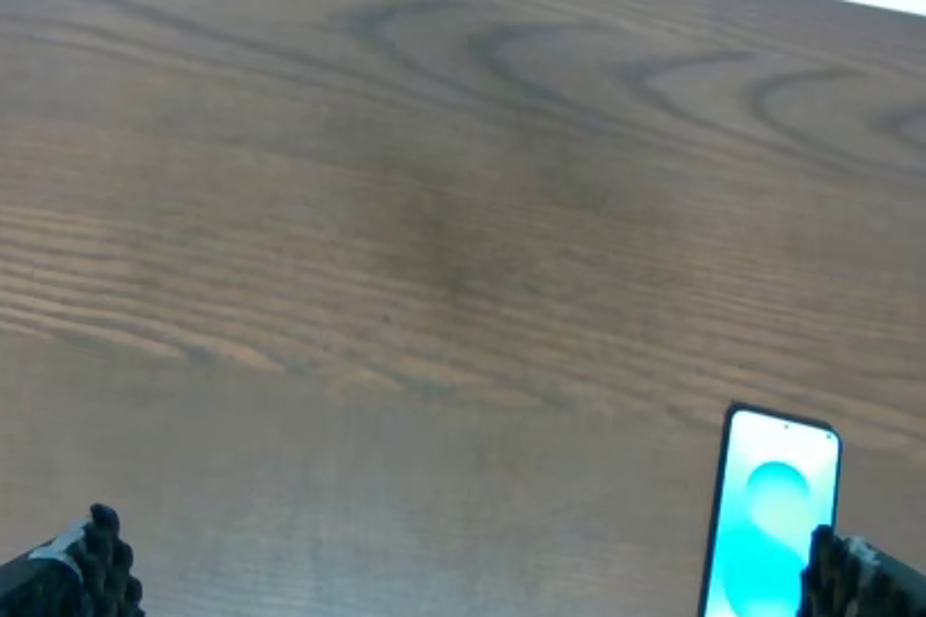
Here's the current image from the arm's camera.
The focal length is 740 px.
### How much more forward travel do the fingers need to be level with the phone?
287 mm forward.

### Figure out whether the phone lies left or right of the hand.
Going by the photo, right.

